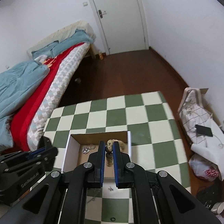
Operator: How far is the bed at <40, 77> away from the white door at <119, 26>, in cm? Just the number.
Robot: 174.1
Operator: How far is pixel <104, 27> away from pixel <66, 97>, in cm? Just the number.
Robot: 150.2
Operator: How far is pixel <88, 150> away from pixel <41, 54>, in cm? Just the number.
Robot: 229.0
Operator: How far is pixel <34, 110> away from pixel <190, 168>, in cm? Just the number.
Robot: 107.3
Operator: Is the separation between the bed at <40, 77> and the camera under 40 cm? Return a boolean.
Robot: false
